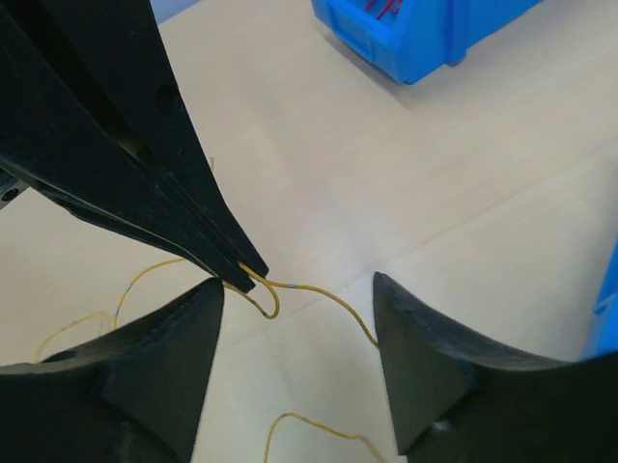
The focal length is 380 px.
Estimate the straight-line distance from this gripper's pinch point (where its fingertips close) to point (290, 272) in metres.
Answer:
0.148

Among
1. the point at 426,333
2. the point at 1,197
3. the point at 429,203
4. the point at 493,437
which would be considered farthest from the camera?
the point at 429,203

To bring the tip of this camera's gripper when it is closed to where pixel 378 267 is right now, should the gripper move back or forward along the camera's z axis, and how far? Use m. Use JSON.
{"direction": "forward", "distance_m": 0.129}

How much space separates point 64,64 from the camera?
0.082 m

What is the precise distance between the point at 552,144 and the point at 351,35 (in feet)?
0.674

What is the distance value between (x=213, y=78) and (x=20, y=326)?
0.326 meters

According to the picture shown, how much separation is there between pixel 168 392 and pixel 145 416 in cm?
1.2

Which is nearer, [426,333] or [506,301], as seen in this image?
[426,333]

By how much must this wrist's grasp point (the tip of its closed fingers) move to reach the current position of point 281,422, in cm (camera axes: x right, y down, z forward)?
(-1.4, 10.3, 9.6)

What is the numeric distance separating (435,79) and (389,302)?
295 mm

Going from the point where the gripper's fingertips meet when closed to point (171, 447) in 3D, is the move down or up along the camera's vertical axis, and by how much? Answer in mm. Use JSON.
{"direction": "down", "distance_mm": 34}

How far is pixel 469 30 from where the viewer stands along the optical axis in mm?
332

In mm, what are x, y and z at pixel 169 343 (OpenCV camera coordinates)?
(-35, 27, 93)

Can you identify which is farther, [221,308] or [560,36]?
[560,36]

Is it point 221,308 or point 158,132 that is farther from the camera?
point 221,308

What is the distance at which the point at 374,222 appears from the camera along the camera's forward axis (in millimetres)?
296

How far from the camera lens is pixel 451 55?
0.338 meters

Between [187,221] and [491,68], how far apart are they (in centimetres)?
32.6

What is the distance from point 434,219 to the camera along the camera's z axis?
11.14 inches

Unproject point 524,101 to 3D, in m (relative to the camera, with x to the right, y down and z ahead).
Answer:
(0.175, -0.109, 0.309)

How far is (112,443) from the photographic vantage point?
68 mm

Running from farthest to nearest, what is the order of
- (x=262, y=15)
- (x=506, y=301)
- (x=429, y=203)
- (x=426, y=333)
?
(x=262, y=15) > (x=429, y=203) > (x=506, y=301) > (x=426, y=333)

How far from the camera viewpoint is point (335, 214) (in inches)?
12.19

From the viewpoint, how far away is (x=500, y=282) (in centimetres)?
24.8

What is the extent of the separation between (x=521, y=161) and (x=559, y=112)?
2.17 inches

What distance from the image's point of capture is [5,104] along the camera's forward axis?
7.5 cm

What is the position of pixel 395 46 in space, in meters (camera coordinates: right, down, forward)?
(0.067, -0.149, 0.301)
